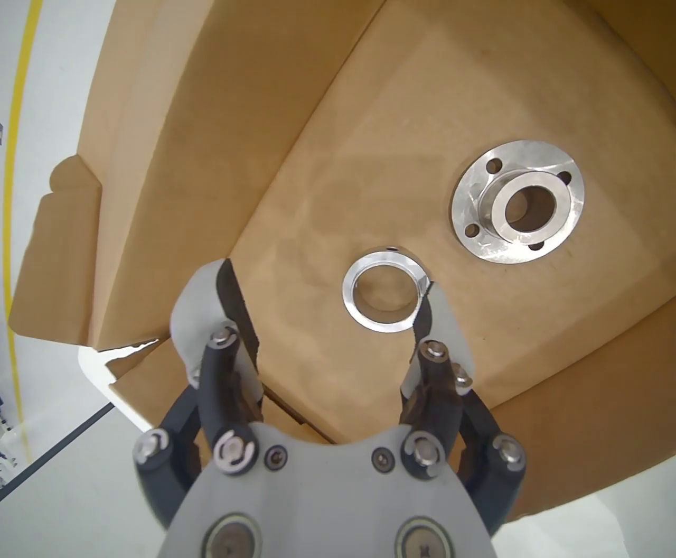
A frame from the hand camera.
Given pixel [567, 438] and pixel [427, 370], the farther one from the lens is pixel [567, 438].
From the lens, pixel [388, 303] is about 15.6 centimeters away.
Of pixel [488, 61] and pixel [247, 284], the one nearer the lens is pixel [488, 61].
